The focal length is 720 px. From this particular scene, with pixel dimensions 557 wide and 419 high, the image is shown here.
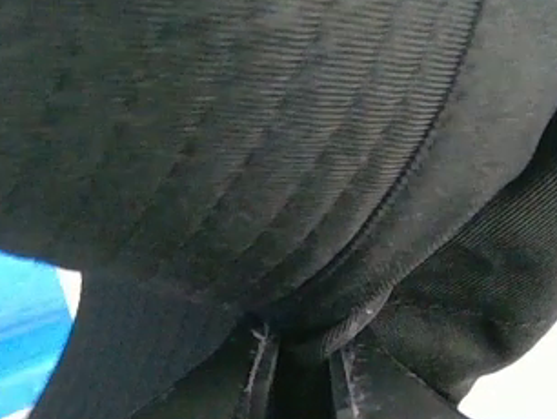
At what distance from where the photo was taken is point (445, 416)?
83mm

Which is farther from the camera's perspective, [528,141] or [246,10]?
[528,141]

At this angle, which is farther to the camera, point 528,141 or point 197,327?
point 197,327

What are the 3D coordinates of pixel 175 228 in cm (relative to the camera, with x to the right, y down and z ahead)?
(-1.2, 0.2, 8.8)

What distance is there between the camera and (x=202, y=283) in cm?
9.6

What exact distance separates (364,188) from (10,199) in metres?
0.042

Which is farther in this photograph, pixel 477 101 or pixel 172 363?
pixel 172 363

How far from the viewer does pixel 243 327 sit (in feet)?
0.386

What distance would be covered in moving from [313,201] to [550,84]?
0.036m

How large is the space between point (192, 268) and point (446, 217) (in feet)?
0.115

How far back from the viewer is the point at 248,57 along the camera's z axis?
77 mm

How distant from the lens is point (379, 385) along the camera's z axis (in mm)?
93

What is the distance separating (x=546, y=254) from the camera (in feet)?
0.372

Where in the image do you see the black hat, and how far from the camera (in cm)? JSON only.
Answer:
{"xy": [159, 20], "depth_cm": 7.4}

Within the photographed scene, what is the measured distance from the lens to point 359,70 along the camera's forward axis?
0.082 metres

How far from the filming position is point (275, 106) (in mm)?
81

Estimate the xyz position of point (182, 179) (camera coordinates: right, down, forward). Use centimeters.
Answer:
(-1.1, -0.3, 8.4)
